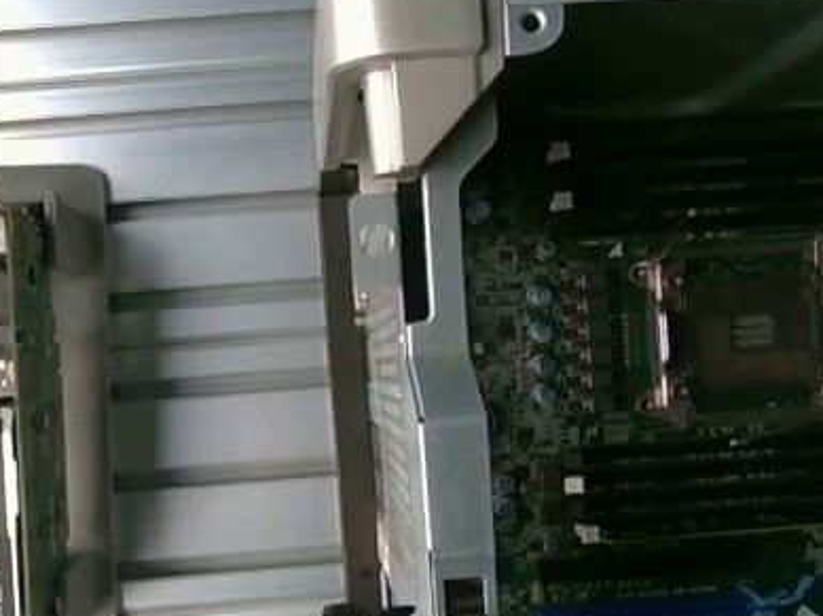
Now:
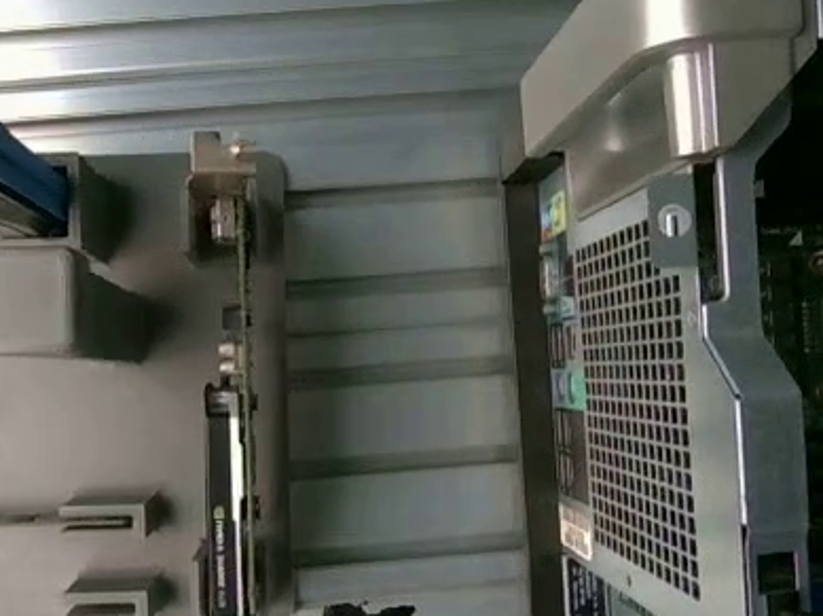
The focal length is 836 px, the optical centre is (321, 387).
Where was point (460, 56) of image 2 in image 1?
[283, 66]
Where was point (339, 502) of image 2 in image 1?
[162, 515]
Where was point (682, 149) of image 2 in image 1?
[379, 167]
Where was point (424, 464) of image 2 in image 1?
[247, 477]
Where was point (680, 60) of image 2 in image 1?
[374, 77]
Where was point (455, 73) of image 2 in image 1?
[278, 83]
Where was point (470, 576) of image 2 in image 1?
[294, 589]
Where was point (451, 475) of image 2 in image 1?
[274, 487]
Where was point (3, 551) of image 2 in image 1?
out of view
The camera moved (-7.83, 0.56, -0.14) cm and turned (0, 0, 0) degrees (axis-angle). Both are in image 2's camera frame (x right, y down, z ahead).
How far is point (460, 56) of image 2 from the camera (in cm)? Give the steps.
Same point in image 1: (283, 66)
Lens distortion: small
With the camera's turn undone = (283, 66) rotated by (0, 0, 0) degrees = (283, 66)
Disparity in x = 283 - 460 = -177 px
Pixels from centre = 283 - 321 = -38 px
Depth = (focal length × move right - pixels from centre × move ahead) / disparity = (836 × (-7.83) - (-38) × (-0.14)) / (-177) = (-6545.88 - 5.32) / (-177) = -6551.2 / (-177) = 37.0 cm
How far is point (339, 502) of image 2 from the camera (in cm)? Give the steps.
Same point in image 1: (162, 515)
Lens distortion: small
With the camera's turn undone = (162, 515) rotated by (0, 0, 0) degrees = (162, 515)
Disparity in x = 162 - 339 = -177 px
Pixels from centre = 162 - 321 = -159 px
Depth = (focal length × move right - pixels from centre × move ahead) / disparity = (836 × (-7.83) - (-159) × (-0.14)) / (-177) = (-6545.88 - 22.26) / (-177) = -6568.14 / (-177) = 37.1 cm
